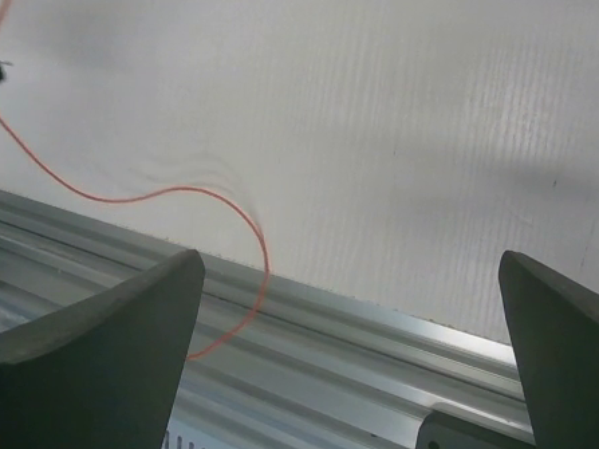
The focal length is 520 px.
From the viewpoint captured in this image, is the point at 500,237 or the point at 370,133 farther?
the point at 370,133

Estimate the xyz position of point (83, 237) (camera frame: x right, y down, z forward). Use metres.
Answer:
(-0.161, 0.010, 0.411)

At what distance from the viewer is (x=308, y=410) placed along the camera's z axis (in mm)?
331

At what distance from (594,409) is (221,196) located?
27.3 cm

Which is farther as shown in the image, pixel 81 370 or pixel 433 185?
pixel 433 185

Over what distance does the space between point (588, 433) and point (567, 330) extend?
1.9cm

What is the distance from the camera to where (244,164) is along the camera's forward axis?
1.060 ft

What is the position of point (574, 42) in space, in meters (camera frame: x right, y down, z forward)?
(0.124, -0.082, 0.221)

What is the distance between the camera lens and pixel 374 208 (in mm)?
285

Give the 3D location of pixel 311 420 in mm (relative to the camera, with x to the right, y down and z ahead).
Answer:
(8, 122, 331)

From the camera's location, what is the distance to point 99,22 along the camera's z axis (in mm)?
361

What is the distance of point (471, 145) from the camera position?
0.252 m

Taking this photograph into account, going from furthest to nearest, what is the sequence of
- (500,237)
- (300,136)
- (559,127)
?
(300,136) > (500,237) > (559,127)

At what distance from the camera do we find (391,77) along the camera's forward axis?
26.7 cm

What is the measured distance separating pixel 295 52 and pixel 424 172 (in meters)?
0.100

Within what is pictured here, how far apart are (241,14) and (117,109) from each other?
119 mm

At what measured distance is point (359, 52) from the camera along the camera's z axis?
0.273 m

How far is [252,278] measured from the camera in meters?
0.337

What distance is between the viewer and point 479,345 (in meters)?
0.270

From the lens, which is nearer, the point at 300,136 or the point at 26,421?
the point at 26,421

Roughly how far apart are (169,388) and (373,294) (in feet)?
0.593

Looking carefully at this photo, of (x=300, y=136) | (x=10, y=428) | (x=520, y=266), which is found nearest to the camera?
(x=10, y=428)
